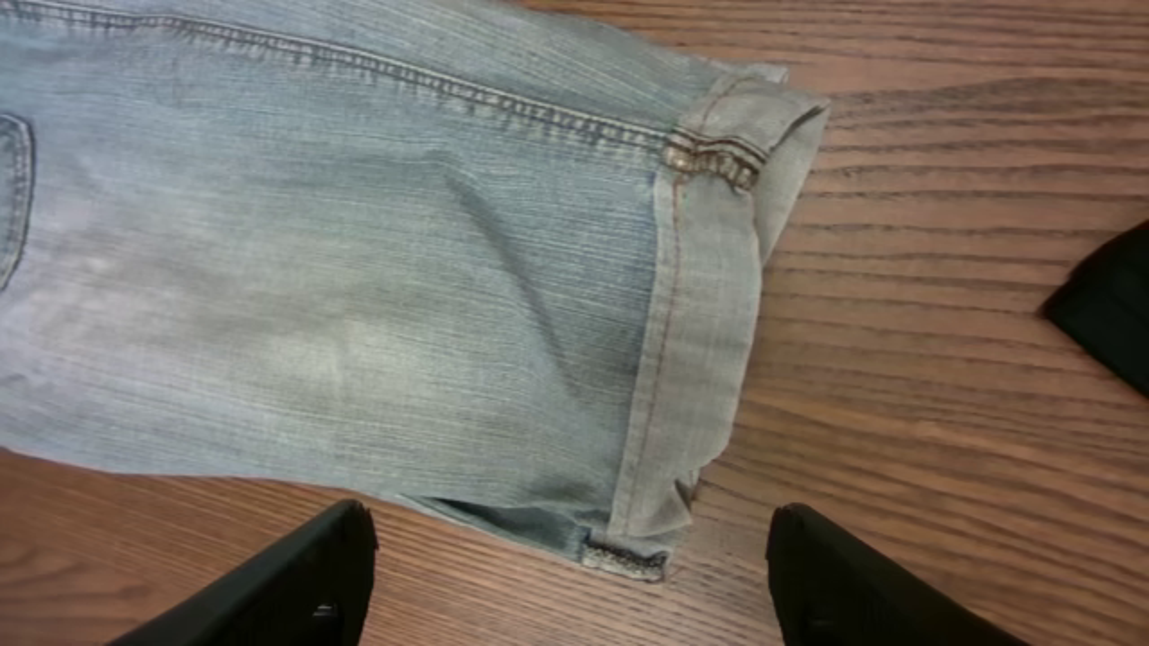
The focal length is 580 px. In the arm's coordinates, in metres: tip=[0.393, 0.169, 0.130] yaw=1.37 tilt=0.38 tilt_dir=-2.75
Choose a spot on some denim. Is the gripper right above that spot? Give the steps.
Denim: at (392, 221)
Spot straight below the gripper: (646, 375)
Gap right in the picture ~ -0.106 m
Gap up in the picture ~ 0.059 m
Picture right, in the arm's axes = (cos(yaw), sin(yaw)) = (cos(1.37), sin(1.37)) = (0.199, 0.980)
Picture up, in the arm's axes = (-sin(yaw), cos(yaw)) = (-0.980, 0.199)
Move = gap right * picture right + gap up * picture up = -0.106 * (0.199, 0.980) + 0.059 * (-0.980, 0.199) = (-0.079, -0.092) m
New position = tip + move = (0.393, 0.169) + (-0.079, -0.092) = (0.314, 0.077) m
Distance to move = sqrt((-0.079)**2 + (-0.092)**2) = 0.121 m
Lined up (within 0.02 m)? 0.121 >= 0.02, so no
